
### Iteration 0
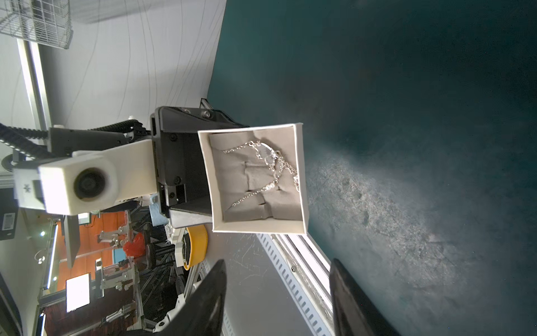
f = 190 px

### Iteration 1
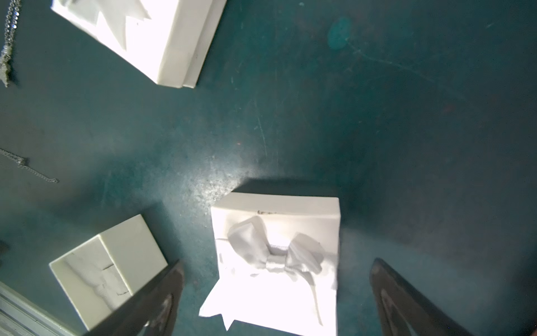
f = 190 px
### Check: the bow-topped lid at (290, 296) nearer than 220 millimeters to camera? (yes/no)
yes

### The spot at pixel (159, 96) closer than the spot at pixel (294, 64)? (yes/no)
no

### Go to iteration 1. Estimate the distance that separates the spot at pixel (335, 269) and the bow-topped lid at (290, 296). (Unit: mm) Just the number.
32

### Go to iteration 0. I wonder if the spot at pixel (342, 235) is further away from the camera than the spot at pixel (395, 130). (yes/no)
yes

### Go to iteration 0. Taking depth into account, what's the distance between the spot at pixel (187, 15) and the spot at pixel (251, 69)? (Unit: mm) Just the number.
255

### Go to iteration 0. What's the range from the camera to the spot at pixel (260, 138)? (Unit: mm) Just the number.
139

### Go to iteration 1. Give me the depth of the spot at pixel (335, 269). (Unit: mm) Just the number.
100

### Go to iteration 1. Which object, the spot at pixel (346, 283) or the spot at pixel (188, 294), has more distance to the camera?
spot at pixel (188, 294)

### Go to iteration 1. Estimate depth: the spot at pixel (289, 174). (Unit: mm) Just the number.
124

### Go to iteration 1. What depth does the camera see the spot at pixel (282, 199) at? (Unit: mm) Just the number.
119

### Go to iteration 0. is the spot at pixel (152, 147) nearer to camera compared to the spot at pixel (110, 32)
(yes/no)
yes

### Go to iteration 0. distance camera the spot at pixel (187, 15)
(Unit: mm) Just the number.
525

